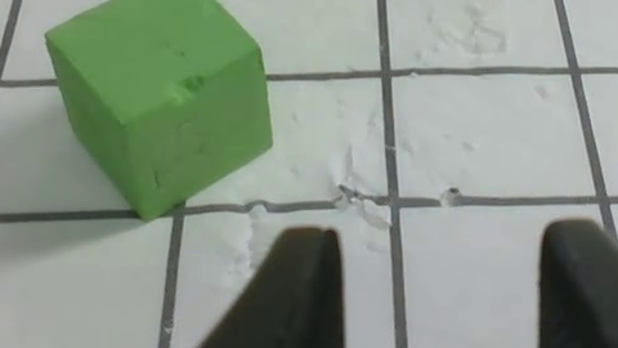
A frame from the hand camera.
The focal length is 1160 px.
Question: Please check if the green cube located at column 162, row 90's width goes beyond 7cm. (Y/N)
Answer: N

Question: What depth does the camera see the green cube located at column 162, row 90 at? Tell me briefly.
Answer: The green cube located at column 162, row 90 sits 24.2cm from the camera.

